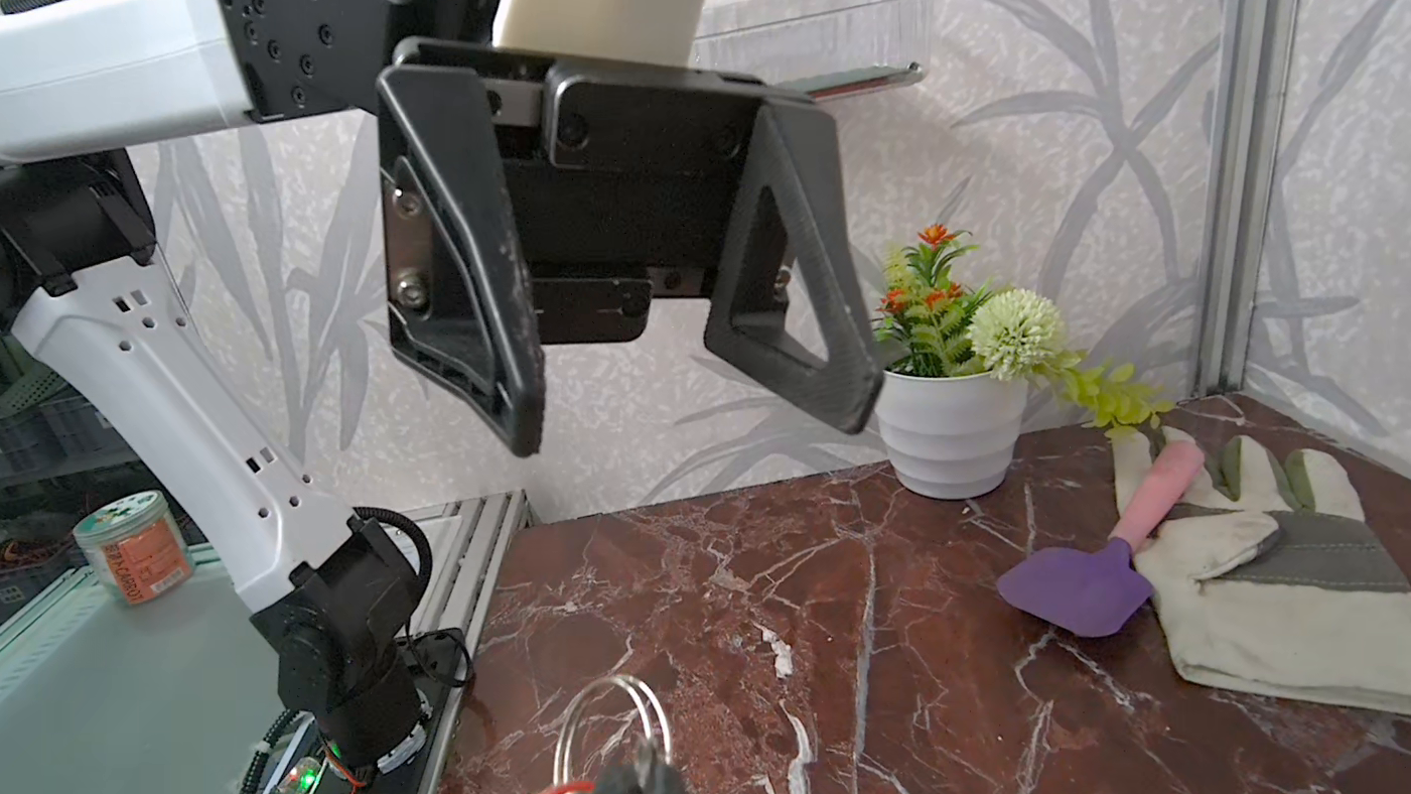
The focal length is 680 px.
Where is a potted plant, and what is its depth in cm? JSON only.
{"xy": [980, 341], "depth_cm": 50.8}
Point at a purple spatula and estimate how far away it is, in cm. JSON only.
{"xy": [1074, 588], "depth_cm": 45.2}
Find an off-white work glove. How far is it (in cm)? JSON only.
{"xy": [1295, 614], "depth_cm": 40.8}
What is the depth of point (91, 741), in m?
0.551
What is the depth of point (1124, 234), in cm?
65.6
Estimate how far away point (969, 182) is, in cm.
64.3
